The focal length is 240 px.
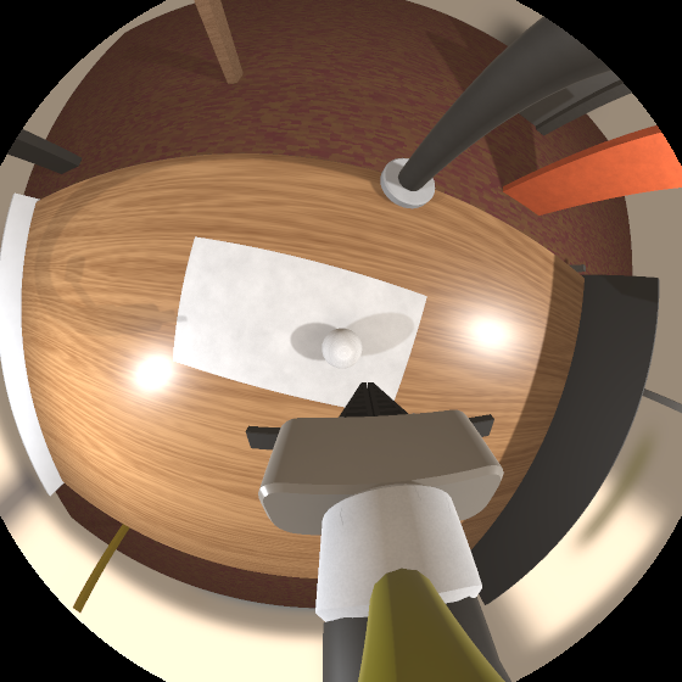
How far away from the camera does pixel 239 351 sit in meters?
0.35

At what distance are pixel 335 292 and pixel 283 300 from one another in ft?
0.26

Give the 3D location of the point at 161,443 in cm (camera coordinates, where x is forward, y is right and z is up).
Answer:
(36.6, -37.5, -21.5)

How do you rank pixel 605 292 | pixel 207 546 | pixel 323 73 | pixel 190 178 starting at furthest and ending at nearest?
pixel 323 73, pixel 207 546, pixel 605 292, pixel 190 178

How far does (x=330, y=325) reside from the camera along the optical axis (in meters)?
0.36

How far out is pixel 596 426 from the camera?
31.2 centimetres

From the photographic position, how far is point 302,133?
1.03 meters

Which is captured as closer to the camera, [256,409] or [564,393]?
[256,409]

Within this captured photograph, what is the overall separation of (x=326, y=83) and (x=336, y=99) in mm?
205

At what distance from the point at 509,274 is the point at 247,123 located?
5.439 ft

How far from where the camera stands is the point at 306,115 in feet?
3.29

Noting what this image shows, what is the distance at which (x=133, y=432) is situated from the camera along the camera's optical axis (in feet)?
1.17

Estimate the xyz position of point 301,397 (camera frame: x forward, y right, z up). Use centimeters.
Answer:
(37.3, -6.4, -9.1)

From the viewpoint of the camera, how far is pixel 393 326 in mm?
367

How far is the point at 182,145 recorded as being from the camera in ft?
3.09

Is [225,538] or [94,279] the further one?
[225,538]

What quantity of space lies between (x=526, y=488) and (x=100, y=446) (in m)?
1.22
